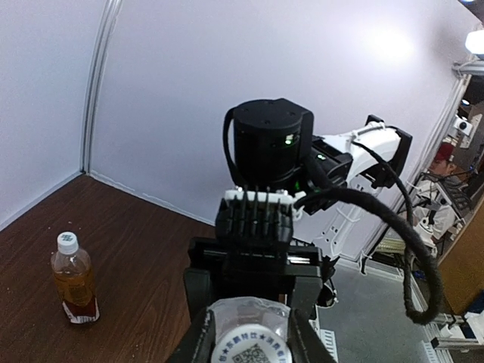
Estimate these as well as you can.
> If the picture were gradually cropped from its right side, which of the cap @ (249, 347) or the amber bottle @ (74, 286) would survive longer?
the amber bottle
> If a pointer moved straight across the picture from left to right, would it pass the amber bottle @ (74, 286) before the cap @ (249, 347)?
yes
> If a sensor reports each object's distance from the lens in meters, which reading would be higher, the amber bottle @ (74, 286) or the cap @ (249, 347)?
the amber bottle
> Moving the cap @ (249, 347) and the amber bottle @ (74, 286) only sideways so that one eclipses the other as seen from the camera, which does the eclipsing, the amber bottle @ (74, 286) or the cap @ (249, 347)?
the cap
